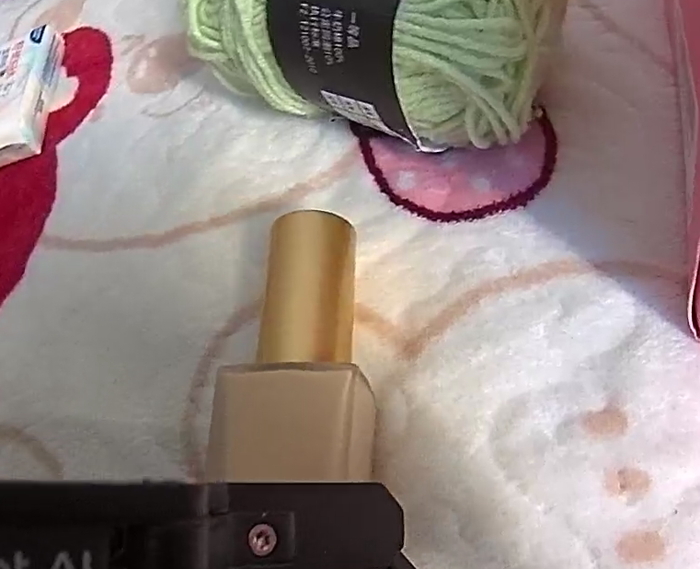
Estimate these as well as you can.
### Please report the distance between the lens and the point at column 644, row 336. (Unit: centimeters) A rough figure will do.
about 15 centimeters

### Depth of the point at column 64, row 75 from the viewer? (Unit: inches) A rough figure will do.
about 12 inches

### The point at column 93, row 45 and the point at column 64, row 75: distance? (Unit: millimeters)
about 20 millimeters

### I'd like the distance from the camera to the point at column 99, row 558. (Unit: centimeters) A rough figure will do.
about 6 centimeters

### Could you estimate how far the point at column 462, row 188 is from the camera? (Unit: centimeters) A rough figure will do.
about 19 centimeters

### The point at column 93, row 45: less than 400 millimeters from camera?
yes

